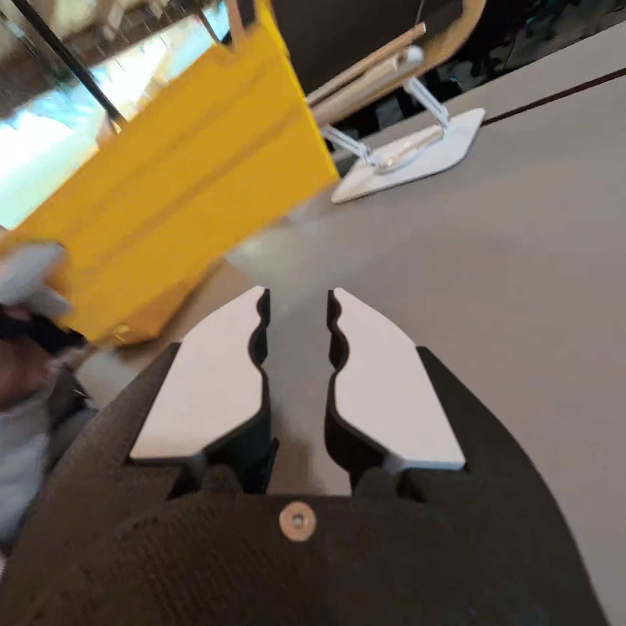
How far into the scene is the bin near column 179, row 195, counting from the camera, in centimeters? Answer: ~20.9 cm
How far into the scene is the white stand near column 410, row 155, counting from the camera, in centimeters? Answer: ~48.3 cm
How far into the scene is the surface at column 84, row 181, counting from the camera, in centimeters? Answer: ~19.1 cm
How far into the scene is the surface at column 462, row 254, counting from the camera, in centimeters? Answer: ~28.9 cm
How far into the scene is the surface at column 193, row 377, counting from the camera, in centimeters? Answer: ~8.1 cm
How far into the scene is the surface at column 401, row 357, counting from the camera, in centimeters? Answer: ~9.2 cm
